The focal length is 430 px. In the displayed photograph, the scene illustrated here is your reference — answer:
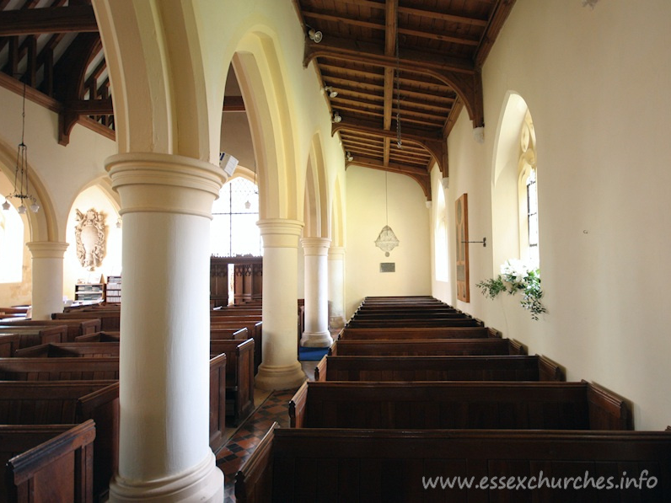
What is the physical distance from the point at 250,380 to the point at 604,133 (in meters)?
3.99

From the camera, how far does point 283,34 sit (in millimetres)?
5171

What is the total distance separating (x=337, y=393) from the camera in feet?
9.66

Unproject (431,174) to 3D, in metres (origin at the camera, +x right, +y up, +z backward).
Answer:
(2.72, 2.18, -12.34)

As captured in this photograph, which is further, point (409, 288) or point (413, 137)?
point (409, 288)

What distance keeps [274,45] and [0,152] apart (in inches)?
241

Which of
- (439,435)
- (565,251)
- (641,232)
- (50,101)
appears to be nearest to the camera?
(439,435)

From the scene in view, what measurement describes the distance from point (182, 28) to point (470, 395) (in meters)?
3.06

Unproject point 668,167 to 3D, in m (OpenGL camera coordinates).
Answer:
(1.62, 0.41, -2.12)

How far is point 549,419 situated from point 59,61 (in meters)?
10.5

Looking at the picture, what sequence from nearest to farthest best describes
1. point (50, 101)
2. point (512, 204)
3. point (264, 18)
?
1. point (264, 18)
2. point (512, 204)
3. point (50, 101)

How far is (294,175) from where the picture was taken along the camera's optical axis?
5769 millimetres

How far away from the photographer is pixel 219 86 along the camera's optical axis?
10.7 ft

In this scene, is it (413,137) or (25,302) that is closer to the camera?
(413,137)

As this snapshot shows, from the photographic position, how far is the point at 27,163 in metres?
8.07

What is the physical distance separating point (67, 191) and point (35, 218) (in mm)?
843

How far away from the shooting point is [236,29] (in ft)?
12.1

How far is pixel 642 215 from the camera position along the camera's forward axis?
7.74 ft

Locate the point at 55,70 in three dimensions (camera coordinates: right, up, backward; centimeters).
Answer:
(-570, 368, -883)

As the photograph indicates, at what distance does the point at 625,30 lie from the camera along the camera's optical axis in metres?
2.47

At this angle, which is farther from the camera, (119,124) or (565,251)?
(565,251)

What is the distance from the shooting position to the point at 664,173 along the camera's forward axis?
84.6 inches

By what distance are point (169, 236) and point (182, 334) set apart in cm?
58
